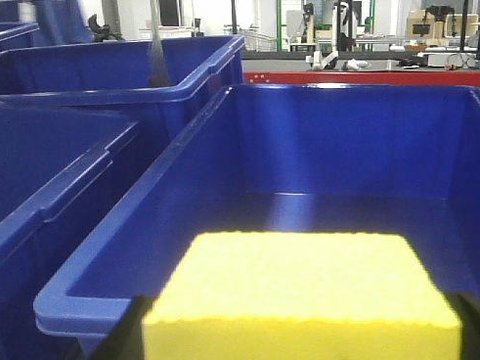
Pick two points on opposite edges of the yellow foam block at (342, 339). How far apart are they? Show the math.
Actual span ≈ 4.8 cm
Edge pixels: (144, 339), (459, 339)
Span in the image = 459 - 144 = 315 px
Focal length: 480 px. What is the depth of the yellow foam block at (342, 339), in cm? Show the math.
Depth = focal length · actual span / span in the image = 480 · 4.8 / 315 = 7.3 cm
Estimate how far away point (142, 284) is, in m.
0.404
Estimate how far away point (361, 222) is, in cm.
67.2
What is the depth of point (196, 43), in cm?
87.3
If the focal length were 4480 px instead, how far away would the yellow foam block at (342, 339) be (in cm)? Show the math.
Depth = focal length · actual span / span in the image = 4480 · 4.8 / 315 = 68.3 cm
